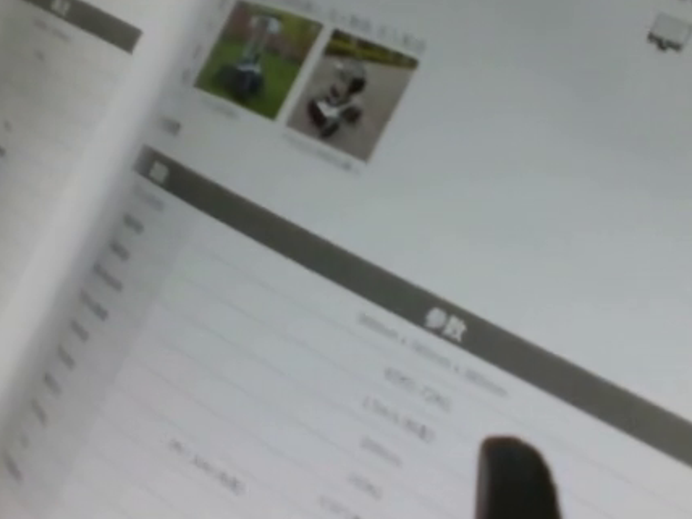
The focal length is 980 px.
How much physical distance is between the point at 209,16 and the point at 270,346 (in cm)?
9.9

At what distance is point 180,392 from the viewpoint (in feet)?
0.792

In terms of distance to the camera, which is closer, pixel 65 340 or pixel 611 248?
pixel 611 248

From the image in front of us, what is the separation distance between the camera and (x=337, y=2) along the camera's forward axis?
0.244 metres

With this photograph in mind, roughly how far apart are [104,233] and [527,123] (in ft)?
0.404

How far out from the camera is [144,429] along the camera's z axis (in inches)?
9.64

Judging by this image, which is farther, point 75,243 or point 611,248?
point 75,243

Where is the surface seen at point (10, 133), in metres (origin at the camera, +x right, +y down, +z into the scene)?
(-0.101, -0.038, 0.295)

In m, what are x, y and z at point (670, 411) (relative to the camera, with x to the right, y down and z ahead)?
(0.064, 0.030, 0.195)

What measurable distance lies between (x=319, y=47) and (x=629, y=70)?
0.249 ft

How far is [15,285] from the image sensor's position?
28.8cm

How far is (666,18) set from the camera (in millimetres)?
209

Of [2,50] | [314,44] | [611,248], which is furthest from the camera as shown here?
[2,50]

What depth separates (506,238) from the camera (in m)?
0.213

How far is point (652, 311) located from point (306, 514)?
3.45 inches

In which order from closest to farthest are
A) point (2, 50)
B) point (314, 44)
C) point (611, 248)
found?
1. point (611, 248)
2. point (314, 44)
3. point (2, 50)

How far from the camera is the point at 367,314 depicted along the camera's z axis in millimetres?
222

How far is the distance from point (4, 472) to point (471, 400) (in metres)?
0.140

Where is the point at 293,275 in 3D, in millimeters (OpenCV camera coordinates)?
(-12, 4, 232)

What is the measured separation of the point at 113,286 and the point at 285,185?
0.059m

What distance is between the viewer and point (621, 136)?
0.208 meters

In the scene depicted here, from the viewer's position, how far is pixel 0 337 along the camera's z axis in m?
0.290

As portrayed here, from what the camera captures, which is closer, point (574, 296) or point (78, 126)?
point (574, 296)
